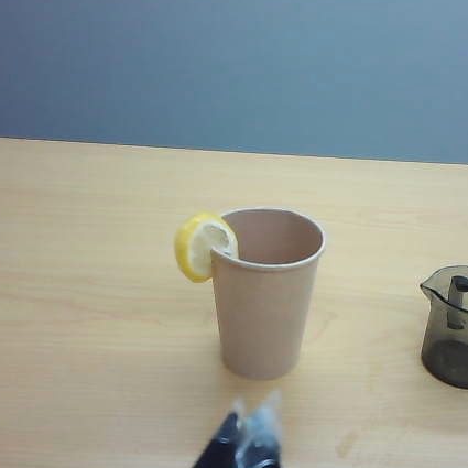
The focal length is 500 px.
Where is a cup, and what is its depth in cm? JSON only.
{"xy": [263, 286], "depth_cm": 27.8}
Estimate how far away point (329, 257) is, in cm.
46.8
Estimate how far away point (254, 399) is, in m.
0.309
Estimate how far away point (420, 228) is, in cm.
53.5
